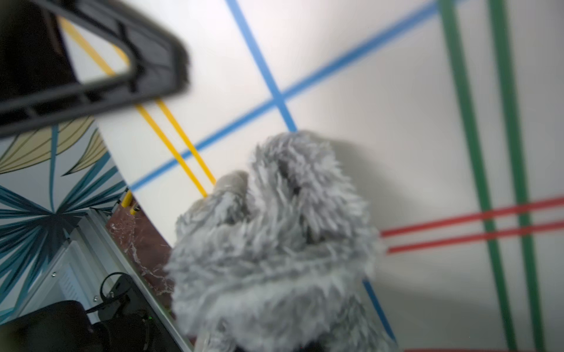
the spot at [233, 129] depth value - 7.3 centimeters
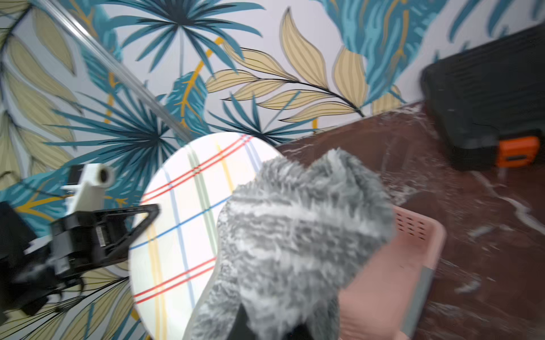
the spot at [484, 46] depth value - 40.9 centimeters
